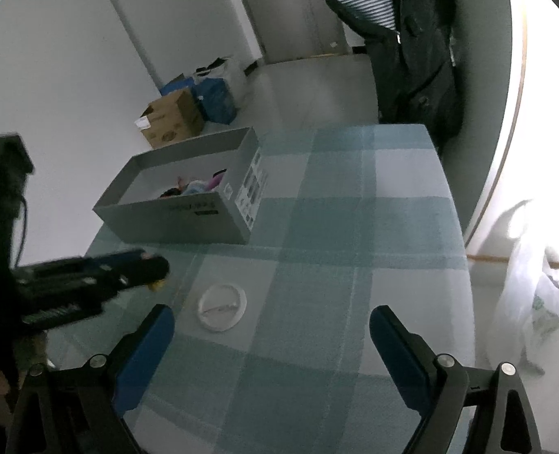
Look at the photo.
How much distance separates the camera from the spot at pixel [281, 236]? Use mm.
I'd say 212 millimetres.
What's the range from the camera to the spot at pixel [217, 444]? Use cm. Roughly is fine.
Around 11 centimetres.
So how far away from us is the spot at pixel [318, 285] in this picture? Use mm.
Roughly 173 millimetres from the viewpoint.
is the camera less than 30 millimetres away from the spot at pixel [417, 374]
No
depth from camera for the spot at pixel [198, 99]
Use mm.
Around 1139 millimetres.
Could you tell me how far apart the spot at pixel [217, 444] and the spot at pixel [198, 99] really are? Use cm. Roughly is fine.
Estimated: 136 centimetres.
